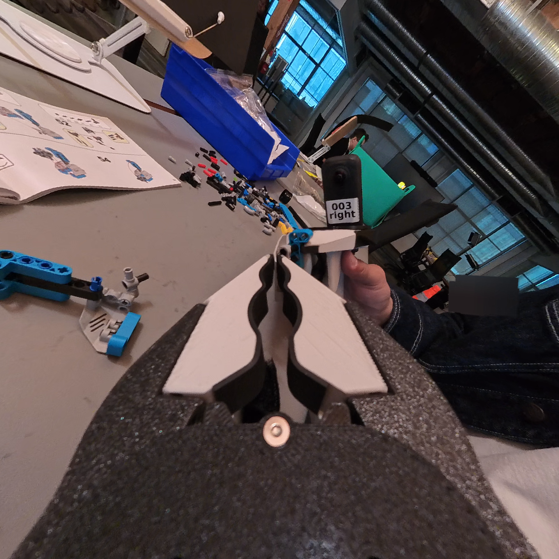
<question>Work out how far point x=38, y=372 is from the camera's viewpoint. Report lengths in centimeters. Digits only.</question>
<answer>12.0</answer>
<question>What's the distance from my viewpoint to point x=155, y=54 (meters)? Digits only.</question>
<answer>3.351</answer>
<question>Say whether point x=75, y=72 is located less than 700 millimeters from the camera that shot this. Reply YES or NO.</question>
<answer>YES</answer>
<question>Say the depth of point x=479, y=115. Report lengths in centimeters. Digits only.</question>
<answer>389.8</answer>
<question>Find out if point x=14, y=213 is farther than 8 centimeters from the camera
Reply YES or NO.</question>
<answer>YES</answer>
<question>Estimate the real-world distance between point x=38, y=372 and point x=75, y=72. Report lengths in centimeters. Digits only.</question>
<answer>42.8</answer>
